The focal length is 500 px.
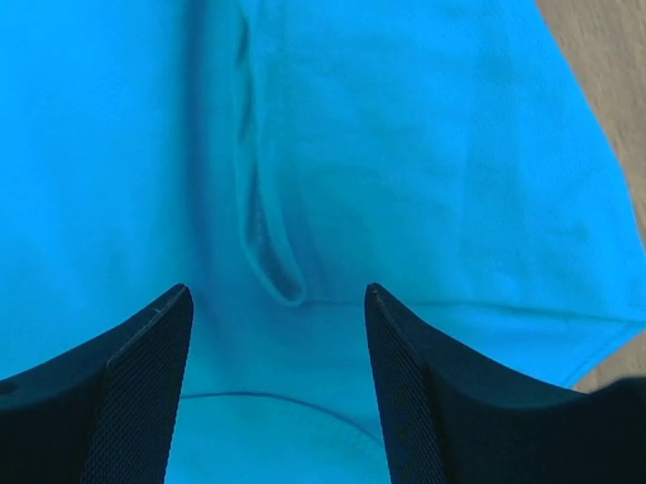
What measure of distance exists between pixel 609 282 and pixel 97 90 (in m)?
0.18

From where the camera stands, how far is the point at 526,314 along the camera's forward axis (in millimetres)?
177

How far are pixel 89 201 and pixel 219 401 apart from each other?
0.08 m

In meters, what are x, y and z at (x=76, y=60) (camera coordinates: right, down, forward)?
(-0.076, -0.056, 0.146)

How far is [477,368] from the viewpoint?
0.282ft

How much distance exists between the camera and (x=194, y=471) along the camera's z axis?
0.19 m

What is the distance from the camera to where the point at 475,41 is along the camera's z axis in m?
0.15

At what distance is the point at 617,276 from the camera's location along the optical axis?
0.557ft

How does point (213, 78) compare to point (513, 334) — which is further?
point (513, 334)

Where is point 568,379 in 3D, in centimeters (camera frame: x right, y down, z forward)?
(8.9, 5.0, 18.6)

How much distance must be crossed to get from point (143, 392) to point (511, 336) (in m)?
0.13

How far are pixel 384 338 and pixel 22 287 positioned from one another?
126mm

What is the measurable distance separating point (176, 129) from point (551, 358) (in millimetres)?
152

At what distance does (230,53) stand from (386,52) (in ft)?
0.16

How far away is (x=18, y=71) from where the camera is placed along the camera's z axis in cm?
14.6

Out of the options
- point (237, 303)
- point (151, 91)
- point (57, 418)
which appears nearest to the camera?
point (57, 418)

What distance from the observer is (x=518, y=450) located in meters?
0.05

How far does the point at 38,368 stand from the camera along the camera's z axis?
0.09 m

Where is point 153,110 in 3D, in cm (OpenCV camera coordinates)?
(-5.3, -4.1, 15.2)

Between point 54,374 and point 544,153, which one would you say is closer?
point 54,374

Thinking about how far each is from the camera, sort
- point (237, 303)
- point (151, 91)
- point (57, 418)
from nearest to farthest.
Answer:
point (57, 418)
point (151, 91)
point (237, 303)

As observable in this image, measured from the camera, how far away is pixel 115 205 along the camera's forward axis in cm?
15.9
